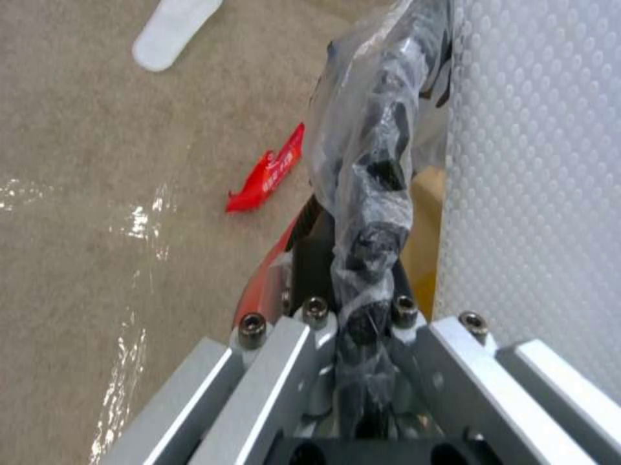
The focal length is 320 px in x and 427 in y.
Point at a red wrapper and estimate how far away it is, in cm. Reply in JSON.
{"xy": [272, 166], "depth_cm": 59.7}
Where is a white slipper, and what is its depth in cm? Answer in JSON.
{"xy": [178, 20], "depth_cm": 70.8}
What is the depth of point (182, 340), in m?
0.474
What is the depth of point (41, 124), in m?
0.533
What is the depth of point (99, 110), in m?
0.576
